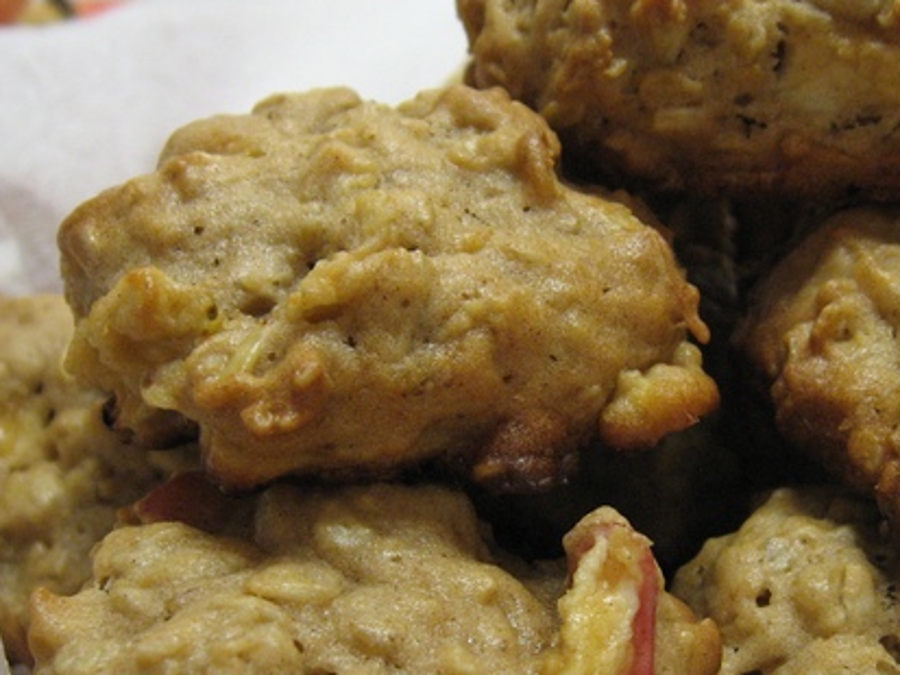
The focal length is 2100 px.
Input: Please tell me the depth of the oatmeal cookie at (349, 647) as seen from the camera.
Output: About 19.1 centimeters
